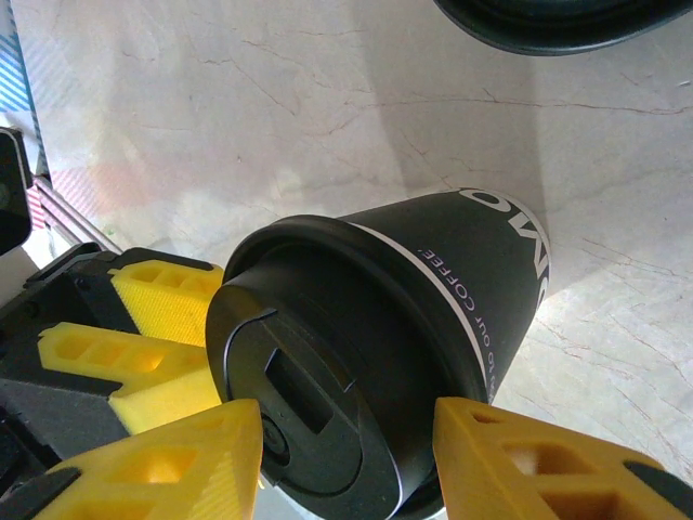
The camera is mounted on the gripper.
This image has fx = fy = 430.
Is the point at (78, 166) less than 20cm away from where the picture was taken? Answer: Nope.
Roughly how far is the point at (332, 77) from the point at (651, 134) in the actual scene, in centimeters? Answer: About 14cm, straight-line.
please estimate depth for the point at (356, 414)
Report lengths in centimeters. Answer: I'd estimate 9cm.
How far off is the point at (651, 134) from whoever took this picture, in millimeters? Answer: 140mm from the camera.
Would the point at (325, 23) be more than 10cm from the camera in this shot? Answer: Yep.
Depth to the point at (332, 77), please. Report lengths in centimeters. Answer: 21cm, roughly.
